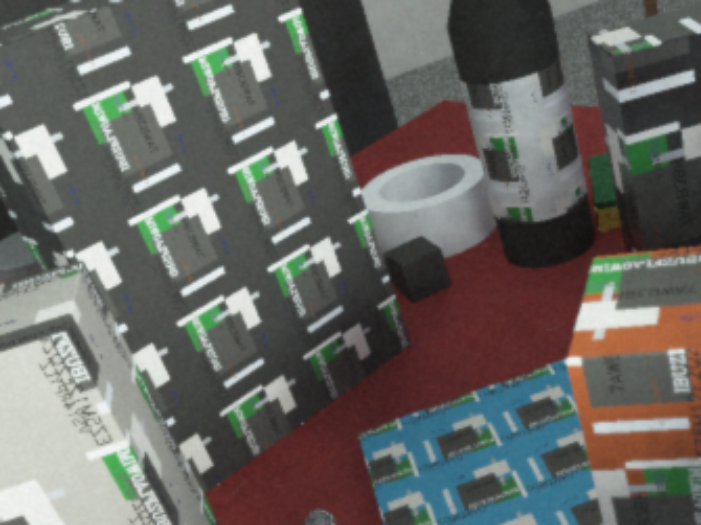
### So how far away from us is the box located at (80, 475) in this picture? No need to be exact. Tell me briefly.
45 cm from the camera.

### Say whether the spot at pixel (229, 329) is located less than 40 cm from the camera that shot this.
no

### Need to know the nearer one: the spot at pixel (641, 362) or the spot at pixel (570, 427). Tell me briefly.
Should be the spot at pixel (641, 362).

### Along the viewing direction, how far away is the spot at pixel (176, 408)? No need to be exact. Tell me briefly.
Its depth is about 62 cm.

